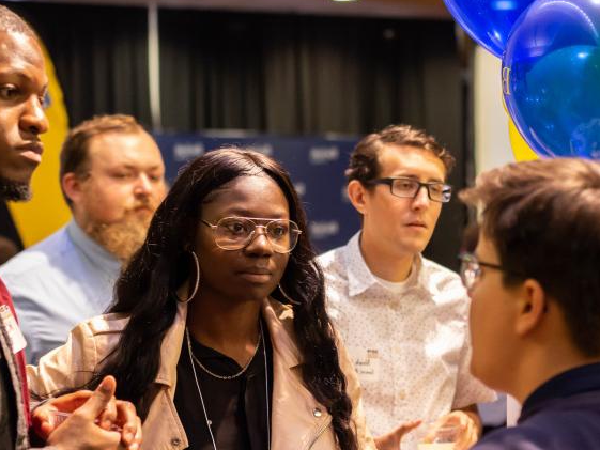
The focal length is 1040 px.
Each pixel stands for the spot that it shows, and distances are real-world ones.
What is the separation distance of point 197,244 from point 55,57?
5268mm

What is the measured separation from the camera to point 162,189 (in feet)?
12.5

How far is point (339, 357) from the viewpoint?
235 centimetres

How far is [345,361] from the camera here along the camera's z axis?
7.77 feet

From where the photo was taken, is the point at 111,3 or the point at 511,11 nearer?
the point at 511,11

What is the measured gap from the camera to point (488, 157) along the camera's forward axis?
5.13 m

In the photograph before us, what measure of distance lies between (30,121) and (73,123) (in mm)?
5595

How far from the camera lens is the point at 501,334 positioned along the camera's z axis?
4.58 ft

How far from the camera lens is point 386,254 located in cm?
323

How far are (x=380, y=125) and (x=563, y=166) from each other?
21.8ft

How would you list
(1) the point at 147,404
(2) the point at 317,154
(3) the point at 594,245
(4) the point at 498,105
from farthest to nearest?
(2) the point at 317,154, (4) the point at 498,105, (1) the point at 147,404, (3) the point at 594,245

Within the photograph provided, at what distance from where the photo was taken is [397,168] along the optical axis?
3254 mm

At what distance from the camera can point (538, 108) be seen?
2356 mm

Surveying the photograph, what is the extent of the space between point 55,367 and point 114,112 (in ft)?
17.4

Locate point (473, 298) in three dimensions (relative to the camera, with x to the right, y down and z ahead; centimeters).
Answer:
(24, 10, 146)

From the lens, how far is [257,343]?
7.49 ft

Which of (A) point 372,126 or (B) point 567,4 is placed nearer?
(B) point 567,4

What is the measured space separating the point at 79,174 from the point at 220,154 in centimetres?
157

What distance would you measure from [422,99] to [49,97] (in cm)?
293

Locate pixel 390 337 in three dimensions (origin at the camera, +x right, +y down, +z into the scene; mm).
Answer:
(277, 342, 3181)

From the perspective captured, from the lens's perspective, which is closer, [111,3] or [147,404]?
[147,404]

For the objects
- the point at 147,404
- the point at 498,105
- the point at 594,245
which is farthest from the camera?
the point at 498,105

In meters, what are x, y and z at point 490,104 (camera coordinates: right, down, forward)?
(0.90, -0.57, 4.93)
